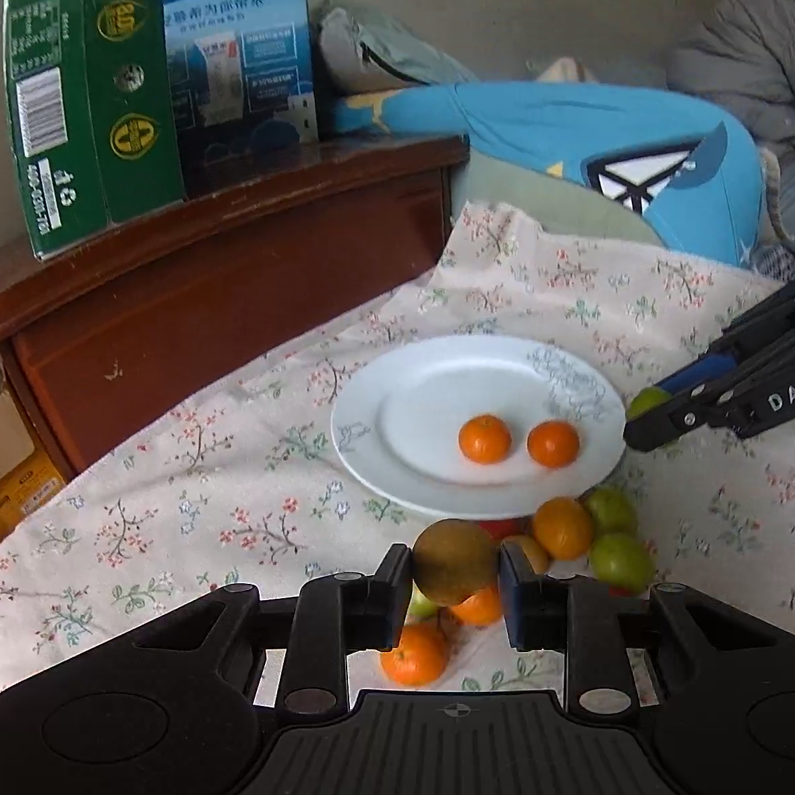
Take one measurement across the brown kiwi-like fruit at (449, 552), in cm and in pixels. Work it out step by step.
Physical size ~ 2.4 cm
Endpoints: (432, 525), (474, 592)
Apparent size = sqrt((474 - 432)**2 + (592 - 525)**2) = 79 px
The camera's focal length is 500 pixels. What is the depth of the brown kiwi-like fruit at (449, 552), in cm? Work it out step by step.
Depth = focal length * physical size / apparent size = 500 * 2.4 / 79 = 15.2 cm
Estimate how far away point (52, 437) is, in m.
0.28
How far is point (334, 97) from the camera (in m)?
0.57
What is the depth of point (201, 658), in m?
0.07
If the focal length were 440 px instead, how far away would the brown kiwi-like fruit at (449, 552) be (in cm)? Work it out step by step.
Depth = focal length * physical size / apparent size = 440 * 2.4 / 79 = 13.4 cm
